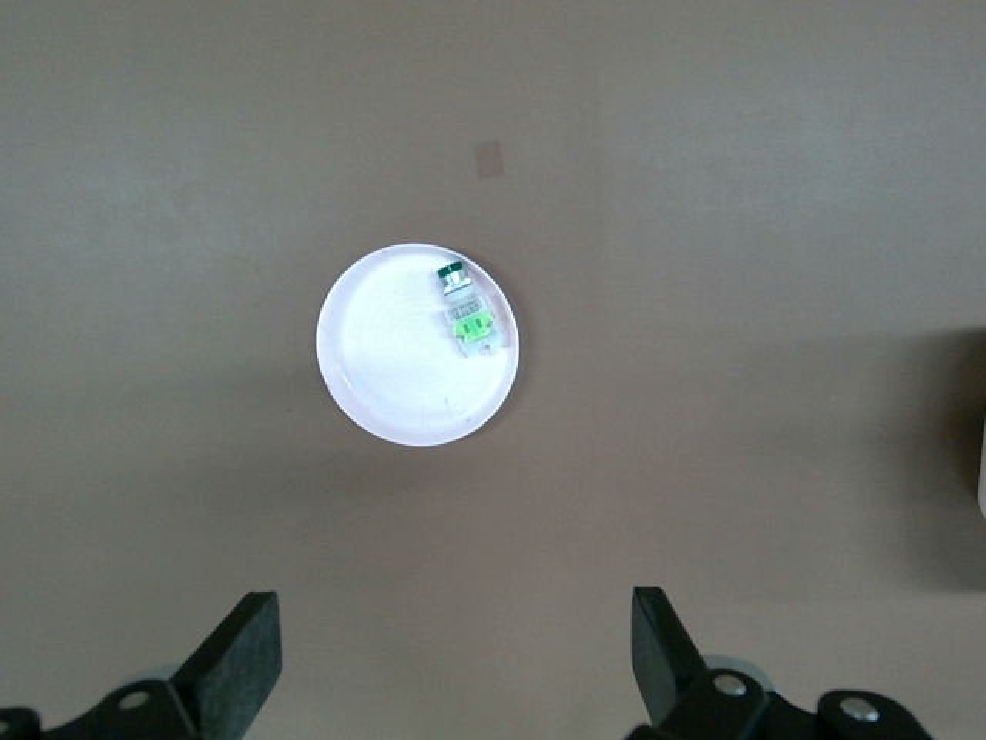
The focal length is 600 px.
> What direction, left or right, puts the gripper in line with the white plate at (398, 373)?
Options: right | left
left
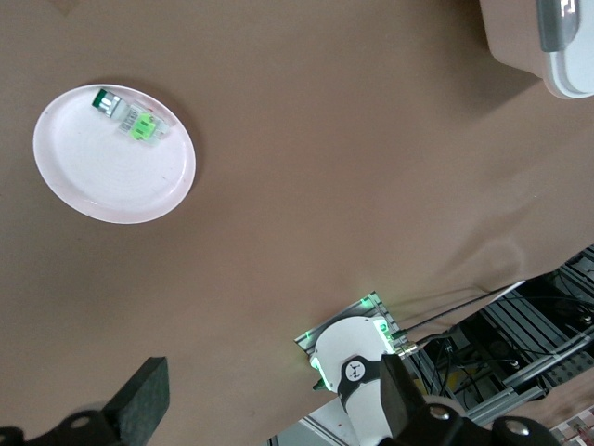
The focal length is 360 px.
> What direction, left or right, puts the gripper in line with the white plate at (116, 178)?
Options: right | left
left
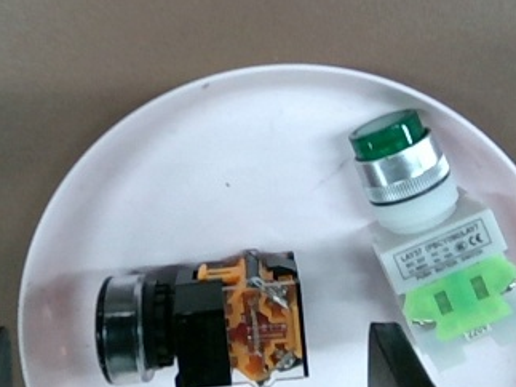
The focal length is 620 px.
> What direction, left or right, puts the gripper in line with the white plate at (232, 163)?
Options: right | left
right
